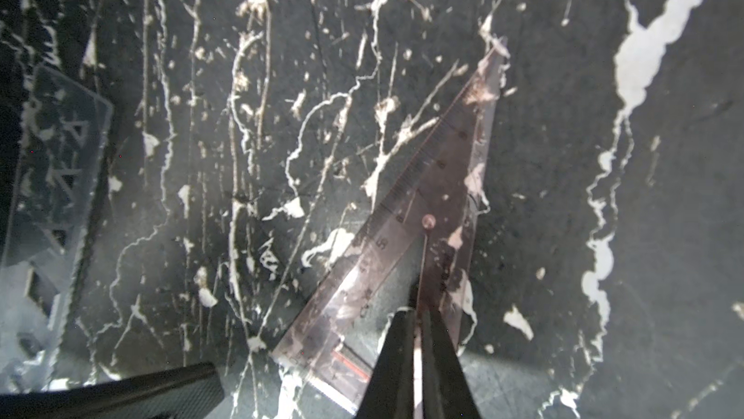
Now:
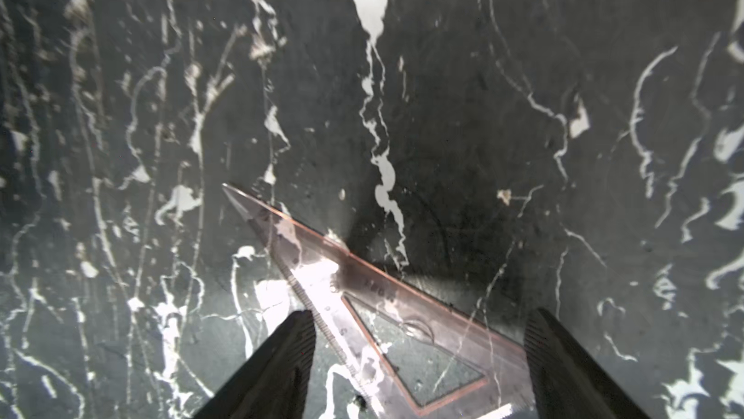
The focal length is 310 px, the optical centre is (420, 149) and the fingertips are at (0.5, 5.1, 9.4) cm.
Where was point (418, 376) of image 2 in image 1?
out of view
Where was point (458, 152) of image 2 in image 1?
[699, 254]
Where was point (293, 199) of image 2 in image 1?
[479, 268]
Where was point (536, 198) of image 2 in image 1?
out of view
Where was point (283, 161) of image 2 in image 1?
[477, 225]
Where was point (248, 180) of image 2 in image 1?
[427, 239]
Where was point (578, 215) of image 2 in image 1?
out of view
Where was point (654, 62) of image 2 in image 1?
out of view
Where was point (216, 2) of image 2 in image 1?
[435, 31]
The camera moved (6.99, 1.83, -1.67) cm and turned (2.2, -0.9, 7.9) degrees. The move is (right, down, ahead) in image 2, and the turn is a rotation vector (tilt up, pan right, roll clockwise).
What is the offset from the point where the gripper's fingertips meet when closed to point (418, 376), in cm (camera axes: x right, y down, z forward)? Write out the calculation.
Match in image 1: out of view, so can't triangulate
Depth ≈ 11.5 cm
Right of the camera ≈ -0.1 cm
Down from the camera ≈ 7.9 cm
Offset = (right, down, depth) - fingertips = (-0.1, 7.9, 11.5) - (0.5, 5.1, 9.4) = (-0.6, 2.8, 2.1) cm
Would closing now pinch that exact spot? no
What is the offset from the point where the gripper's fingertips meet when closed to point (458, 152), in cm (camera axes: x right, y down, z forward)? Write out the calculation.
Match in image 1: (699, 254)
Lens distortion: small
Without the rotation = (699, 254) rotated by (-2.2, 0.9, -7.9) degrees = (724, 228)
Parallax in x = 724 - 458 = 266 px
Pixels from centre = 724 - 420 = 304 px
Depth = (focal length · move right - pixels from centre · move ahead) / parallax = (310 · 6.99 - 304 · (-1.67)) / 266 = (2166.9 - (-507.68)) / 266 = 2674.58 / 266 = 10.1 cm
Right of the camera = (x - centre x) · depth / focal length = (458 - 420) · 10.1 / 310 = 1.2 cm
Down from the camera = (y - centre y) · depth / focal length = (152 - 149) · 10.1 / 310 = 0.1 cm
Offset = (right, down, depth) - fingertips = (1.2, 0.1, 10.1) - (0.5, 5.1, 9.4) = (0.7, -5.0, 0.7) cm
Would closing now pinch that exact spot? no
